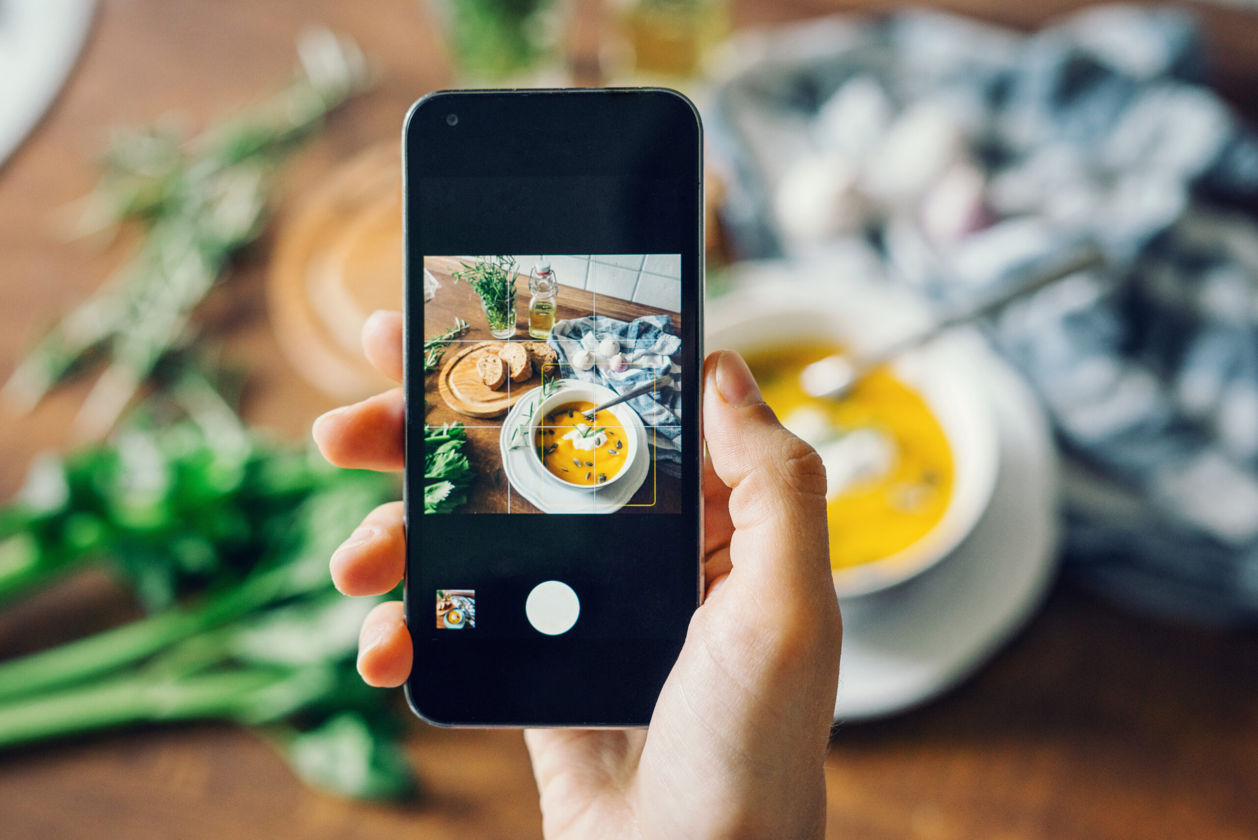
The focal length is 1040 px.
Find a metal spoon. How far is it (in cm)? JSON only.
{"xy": [857, 368], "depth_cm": 49.6}
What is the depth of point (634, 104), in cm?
35.7
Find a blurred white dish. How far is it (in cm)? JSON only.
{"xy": [962, 582], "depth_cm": 47.4}
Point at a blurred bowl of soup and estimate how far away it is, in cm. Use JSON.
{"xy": [878, 426], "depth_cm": 50.7}
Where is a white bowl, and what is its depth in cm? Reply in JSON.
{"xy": [916, 370], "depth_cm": 50.2}
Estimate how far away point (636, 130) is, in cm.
35.8
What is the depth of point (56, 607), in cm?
51.8
